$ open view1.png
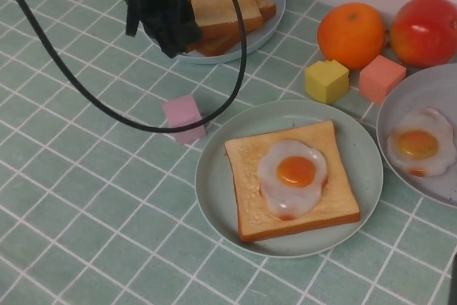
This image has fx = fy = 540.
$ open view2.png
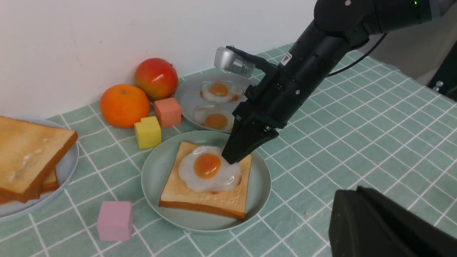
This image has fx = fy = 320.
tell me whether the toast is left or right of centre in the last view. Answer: left
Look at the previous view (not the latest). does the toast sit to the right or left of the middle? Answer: right
